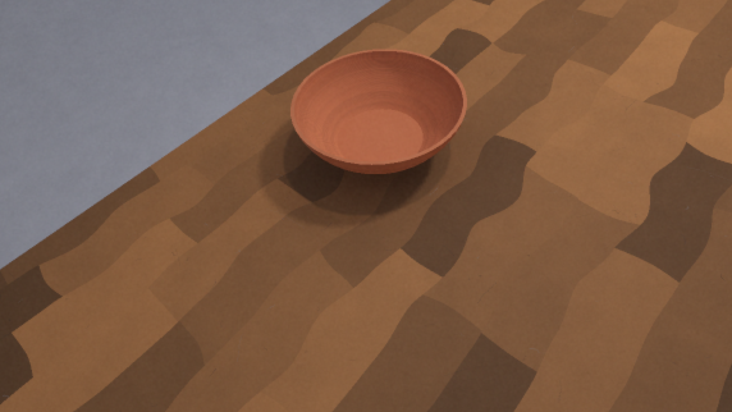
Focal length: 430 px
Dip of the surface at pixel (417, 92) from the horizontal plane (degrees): 48
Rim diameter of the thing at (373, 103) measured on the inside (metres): 0.150
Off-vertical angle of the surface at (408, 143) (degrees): 90
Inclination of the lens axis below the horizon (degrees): 52
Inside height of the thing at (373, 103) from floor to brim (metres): 0.045
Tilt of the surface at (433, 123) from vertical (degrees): 46
